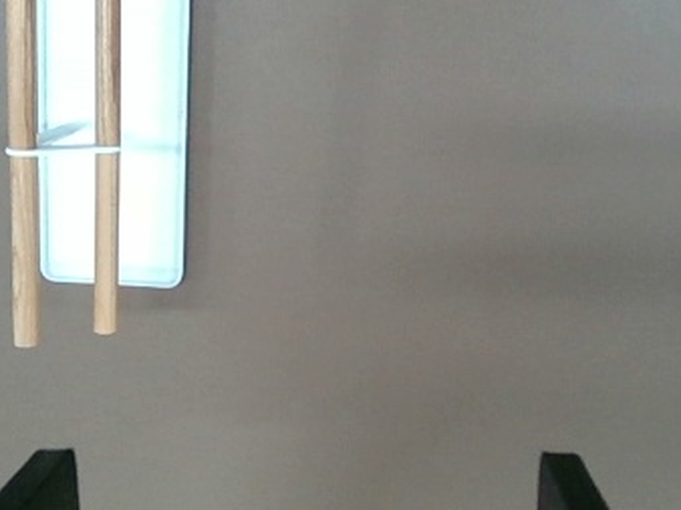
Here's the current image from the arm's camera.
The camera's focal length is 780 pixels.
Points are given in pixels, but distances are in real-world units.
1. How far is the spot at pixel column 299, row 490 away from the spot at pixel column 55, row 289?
They're about 254 mm apart.
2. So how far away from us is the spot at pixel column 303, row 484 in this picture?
The depth is 654 mm.
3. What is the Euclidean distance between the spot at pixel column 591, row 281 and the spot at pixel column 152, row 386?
The distance is about 357 mm.
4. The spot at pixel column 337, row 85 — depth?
Maybe 571 mm.
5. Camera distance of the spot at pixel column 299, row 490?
656 mm from the camera.
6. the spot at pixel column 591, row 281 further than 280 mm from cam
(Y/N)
Y
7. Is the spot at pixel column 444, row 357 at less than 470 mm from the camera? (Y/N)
N
